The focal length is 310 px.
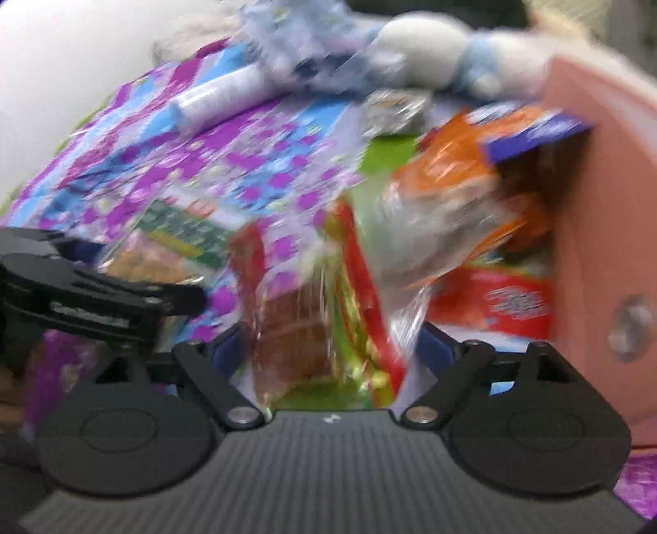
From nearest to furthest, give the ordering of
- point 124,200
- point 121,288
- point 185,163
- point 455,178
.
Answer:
point 121,288, point 455,178, point 124,200, point 185,163

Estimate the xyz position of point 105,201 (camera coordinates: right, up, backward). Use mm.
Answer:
(-236, 55, -249)

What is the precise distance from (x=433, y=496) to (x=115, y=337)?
131mm

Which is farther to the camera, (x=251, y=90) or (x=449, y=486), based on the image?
(x=251, y=90)

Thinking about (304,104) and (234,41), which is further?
(234,41)

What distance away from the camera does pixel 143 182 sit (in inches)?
10.40

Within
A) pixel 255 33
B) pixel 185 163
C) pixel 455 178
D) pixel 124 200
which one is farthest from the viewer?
pixel 255 33

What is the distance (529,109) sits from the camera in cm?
17.4

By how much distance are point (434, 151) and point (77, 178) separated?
0.370 meters

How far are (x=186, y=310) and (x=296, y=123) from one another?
0.244 metres

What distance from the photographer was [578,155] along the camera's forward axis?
0.479ft

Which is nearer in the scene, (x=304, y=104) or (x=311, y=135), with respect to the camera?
(x=311, y=135)

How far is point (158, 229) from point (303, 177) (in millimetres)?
129

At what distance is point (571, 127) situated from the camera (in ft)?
0.451

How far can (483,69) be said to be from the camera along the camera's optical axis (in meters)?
0.281

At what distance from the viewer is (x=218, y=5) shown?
0.647 m

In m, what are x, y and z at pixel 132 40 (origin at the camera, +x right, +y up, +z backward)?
(-0.847, 0.903, -0.832)

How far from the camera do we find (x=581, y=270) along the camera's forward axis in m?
0.129

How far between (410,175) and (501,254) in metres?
0.093

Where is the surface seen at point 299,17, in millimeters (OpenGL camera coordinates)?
(-48, 345, -344)

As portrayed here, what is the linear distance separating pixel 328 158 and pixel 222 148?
0.117 m

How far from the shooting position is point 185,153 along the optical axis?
29.4 centimetres

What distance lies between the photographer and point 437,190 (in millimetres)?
153
